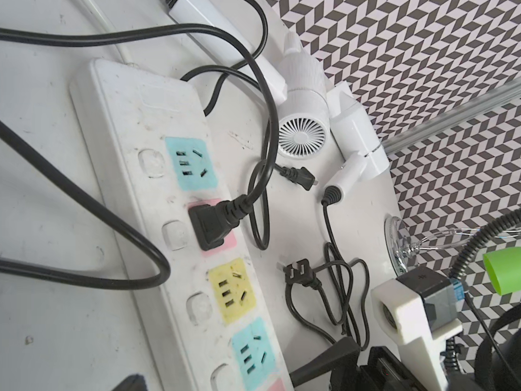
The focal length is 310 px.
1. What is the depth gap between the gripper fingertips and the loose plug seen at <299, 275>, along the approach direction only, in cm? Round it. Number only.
19
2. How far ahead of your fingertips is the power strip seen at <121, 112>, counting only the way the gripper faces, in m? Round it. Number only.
0.12
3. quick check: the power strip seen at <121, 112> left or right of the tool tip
left
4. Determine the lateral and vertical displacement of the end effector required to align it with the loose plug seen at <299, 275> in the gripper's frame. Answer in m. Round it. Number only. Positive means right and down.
0.02, 0.12
